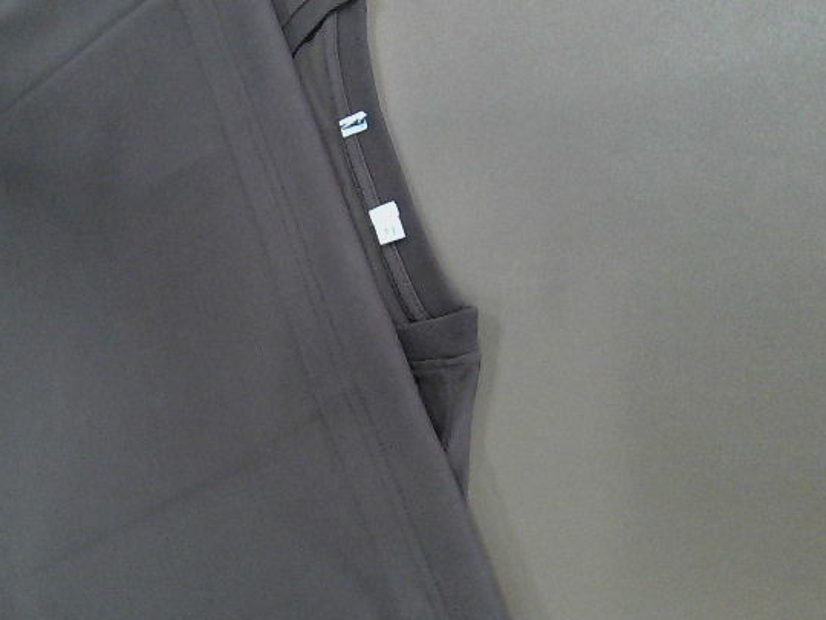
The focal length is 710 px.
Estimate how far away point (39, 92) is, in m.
0.432
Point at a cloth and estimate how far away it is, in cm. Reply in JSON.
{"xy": [205, 391], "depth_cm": 35.9}
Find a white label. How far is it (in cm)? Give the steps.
Position in the image: (386, 216)
Endpoints: (381, 206), (393, 241)
Span in the image = sqrt((393 - 381)**2 + (241 - 206)**2) = 37 px
Real span ~ 1.7 cm
Distance = focal length * real span / span in the image = 710 * 1.7 / 37 = 32.6 cm
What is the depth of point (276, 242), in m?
0.349
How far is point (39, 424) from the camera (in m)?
0.407
